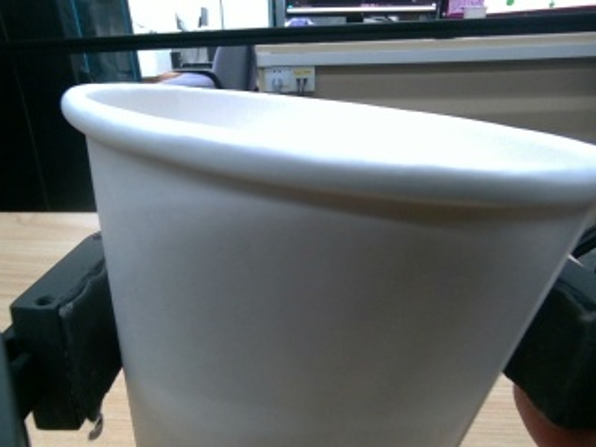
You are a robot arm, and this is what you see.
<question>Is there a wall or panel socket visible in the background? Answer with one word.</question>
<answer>Yes</answer>
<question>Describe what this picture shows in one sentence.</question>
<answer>A white cup with a rolled rim is held between two black gripper fingers above a light wood surface, with an office-like room behind it.</answer>
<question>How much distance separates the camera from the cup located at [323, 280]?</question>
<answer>Roughly 4.2 cm.</answer>
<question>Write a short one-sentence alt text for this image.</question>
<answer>Close-up of a white cup between the dark jaws of a gripper.</answer>
